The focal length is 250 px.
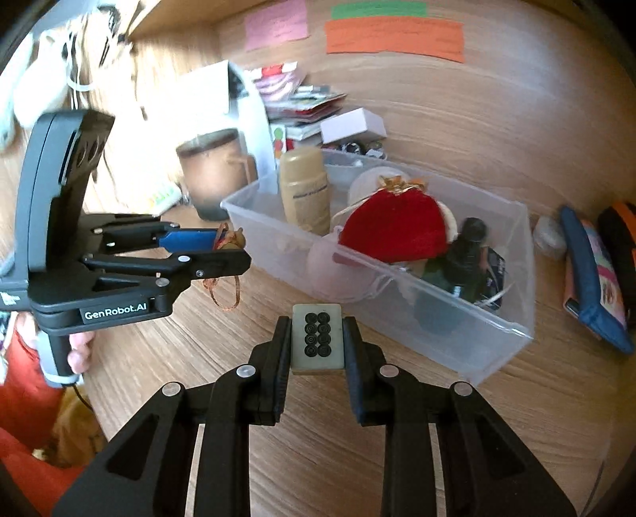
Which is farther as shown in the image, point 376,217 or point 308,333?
point 376,217

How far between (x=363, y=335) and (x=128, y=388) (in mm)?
218

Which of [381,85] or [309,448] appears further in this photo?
[381,85]

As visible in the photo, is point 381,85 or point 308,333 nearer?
point 308,333

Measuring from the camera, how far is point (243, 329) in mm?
202

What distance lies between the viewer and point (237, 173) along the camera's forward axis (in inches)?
11.61

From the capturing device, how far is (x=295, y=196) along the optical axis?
0.22 m

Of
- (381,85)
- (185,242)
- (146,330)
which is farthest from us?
(381,85)

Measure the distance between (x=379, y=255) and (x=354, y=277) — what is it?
2.1cm

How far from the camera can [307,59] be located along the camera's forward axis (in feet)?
1.00

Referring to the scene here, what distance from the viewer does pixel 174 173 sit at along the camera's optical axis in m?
0.41

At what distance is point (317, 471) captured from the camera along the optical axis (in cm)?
11.6

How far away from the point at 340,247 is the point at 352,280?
2.5cm

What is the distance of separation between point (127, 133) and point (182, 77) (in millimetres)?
139

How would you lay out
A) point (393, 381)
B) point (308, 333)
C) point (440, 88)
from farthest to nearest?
point (440, 88), point (308, 333), point (393, 381)

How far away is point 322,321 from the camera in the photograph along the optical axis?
11.4cm

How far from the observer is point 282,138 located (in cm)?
30.6

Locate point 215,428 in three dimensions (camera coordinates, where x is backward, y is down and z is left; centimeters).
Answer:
(-5.0, 4.3, 2.6)

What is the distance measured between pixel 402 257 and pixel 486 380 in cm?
12.5

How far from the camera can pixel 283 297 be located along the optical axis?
0.734ft

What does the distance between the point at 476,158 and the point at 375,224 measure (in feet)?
0.81

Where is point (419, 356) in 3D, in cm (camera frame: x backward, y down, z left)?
(-16.9, 7.1, -8.2)

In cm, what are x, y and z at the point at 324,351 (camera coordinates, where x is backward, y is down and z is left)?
(-10.4, 3.8, -0.5)
